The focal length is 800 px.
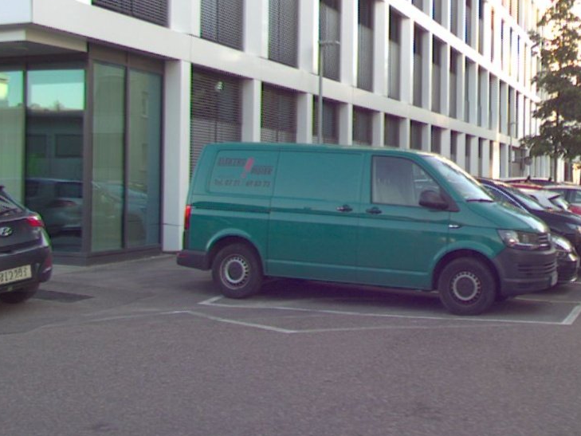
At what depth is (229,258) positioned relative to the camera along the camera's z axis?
405 inches

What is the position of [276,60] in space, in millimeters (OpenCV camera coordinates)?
(-292, -3556, 18616)

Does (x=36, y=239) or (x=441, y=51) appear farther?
(x=441, y=51)

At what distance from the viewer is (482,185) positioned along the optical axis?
34.1 feet

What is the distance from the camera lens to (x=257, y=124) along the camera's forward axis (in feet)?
56.8

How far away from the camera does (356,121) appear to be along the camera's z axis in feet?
76.9

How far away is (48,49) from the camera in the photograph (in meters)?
13.1

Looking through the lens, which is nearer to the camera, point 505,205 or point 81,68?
point 505,205

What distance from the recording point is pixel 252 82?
17146 millimetres

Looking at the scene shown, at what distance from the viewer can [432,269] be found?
9.11m

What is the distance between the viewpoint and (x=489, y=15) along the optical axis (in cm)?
3907

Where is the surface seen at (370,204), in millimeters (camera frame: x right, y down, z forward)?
(962, -158, 9480)

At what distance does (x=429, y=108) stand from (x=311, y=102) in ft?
35.1

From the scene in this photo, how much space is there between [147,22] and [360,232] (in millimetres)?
6243

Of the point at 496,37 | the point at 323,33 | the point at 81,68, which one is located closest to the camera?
the point at 81,68

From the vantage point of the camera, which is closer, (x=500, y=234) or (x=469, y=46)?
(x=500, y=234)

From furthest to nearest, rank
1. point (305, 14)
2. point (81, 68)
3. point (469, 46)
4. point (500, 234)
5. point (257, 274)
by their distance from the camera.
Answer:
1. point (469, 46)
2. point (305, 14)
3. point (81, 68)
4. point (257, 274)
5. point (500, 234)

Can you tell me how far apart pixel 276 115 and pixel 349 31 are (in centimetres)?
451

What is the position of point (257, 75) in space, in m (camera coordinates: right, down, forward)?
(-0.65, -2.97, 17.31)

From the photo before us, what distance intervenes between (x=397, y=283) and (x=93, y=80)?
21.4 ft

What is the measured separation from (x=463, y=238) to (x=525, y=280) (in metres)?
0.84

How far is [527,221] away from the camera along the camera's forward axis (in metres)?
8.93

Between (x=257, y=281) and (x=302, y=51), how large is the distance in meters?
10.5
